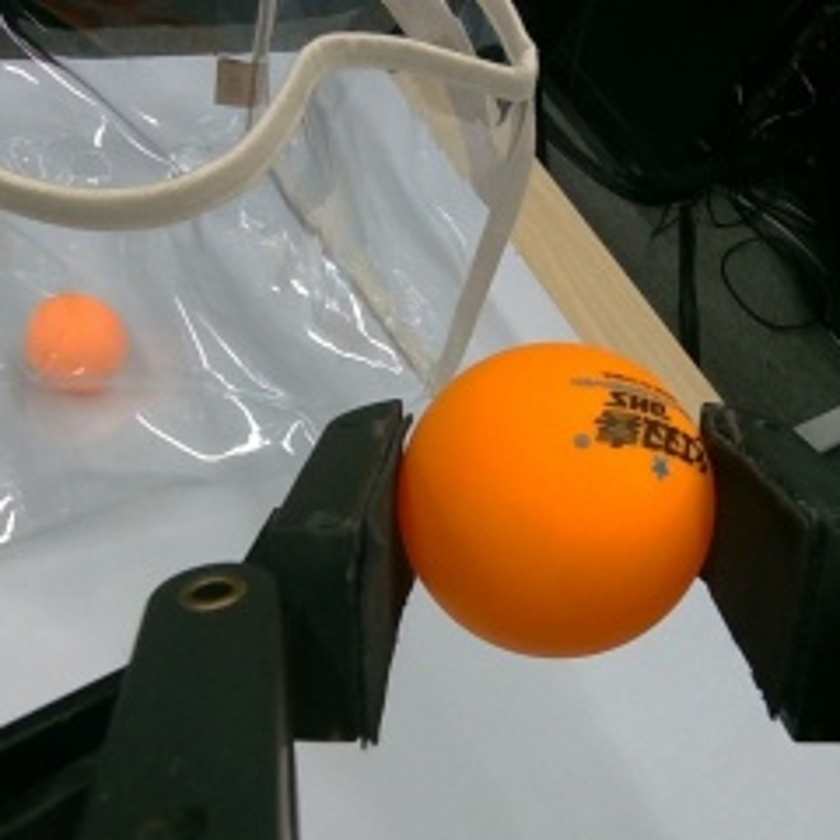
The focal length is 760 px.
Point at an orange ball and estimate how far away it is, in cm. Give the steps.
Position in the image: (75, 327)
Opposite edges: (77, 295), (77, 390)
Apparent size = 390 − 295 = 95 px
Real size ≈ 4.0 cm
Distance = focal length × real size / apparent size = 760 × 4.0 / 95 = 32.0 cm
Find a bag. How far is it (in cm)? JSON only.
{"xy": [246, 173], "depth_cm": 16.9}
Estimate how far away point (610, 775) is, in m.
0.335
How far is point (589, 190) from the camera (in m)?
1.619
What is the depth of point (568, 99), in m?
1.552
